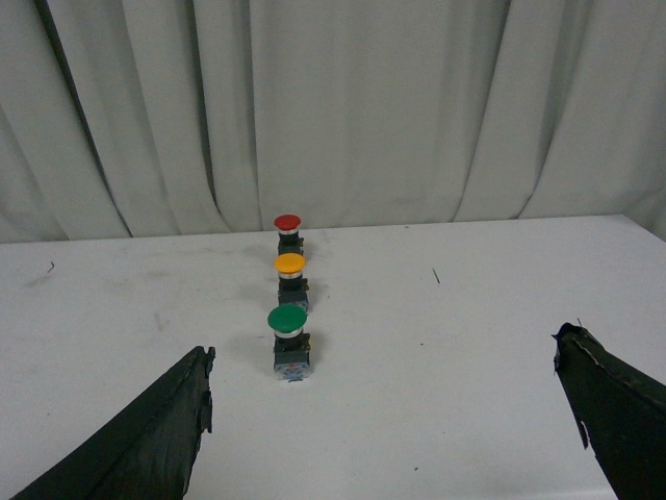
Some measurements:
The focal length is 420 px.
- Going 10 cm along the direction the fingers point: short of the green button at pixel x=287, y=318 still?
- Yes
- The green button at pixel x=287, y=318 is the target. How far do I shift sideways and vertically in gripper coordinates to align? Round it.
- Left by 5 cm; down by 19 cm
